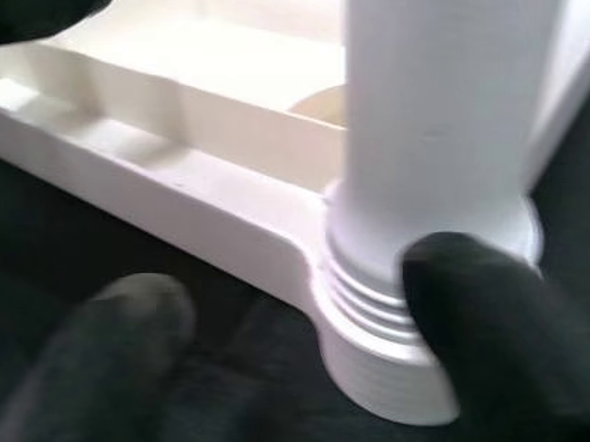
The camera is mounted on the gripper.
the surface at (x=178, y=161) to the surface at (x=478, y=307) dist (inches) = 6.0
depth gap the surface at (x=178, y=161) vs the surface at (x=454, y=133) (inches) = 4.7
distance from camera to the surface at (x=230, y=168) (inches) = 8.1
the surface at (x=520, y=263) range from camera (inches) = 3.3
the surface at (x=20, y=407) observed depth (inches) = 2.4
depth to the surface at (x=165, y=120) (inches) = 8.6
